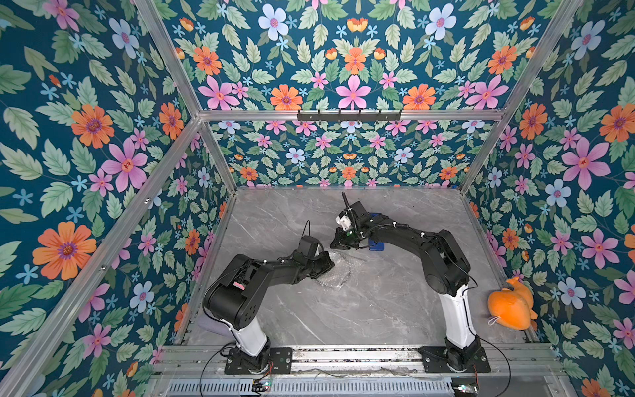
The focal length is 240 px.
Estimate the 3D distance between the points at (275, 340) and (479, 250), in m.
0.865
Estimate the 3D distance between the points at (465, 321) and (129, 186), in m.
0.960
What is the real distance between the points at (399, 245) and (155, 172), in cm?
75.1
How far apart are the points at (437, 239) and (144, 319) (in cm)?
85.9
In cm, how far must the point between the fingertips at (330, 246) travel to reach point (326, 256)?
9.2
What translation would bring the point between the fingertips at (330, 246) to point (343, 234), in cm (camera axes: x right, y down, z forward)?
4.6, -5.5, -7.3
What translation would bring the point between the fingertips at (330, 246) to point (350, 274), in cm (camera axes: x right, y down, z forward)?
7.5, 10.3, -2.6
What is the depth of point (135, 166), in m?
0.685
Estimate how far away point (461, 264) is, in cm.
57.3
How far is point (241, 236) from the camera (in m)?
1.050
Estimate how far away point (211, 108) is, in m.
0.940
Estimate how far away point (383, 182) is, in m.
1.254
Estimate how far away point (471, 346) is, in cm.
64.4
